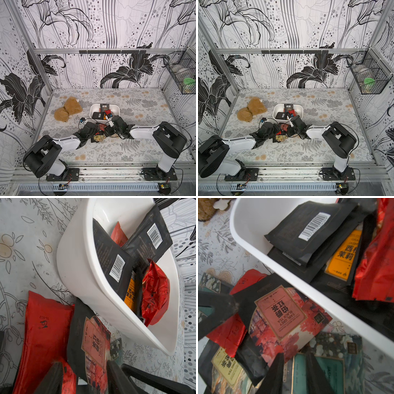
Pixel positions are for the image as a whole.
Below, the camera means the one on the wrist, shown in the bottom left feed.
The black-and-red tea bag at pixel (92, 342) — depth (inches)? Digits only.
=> 5.2
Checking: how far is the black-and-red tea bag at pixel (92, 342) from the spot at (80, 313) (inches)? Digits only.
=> 1.3
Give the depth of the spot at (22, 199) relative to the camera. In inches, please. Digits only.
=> 4.2
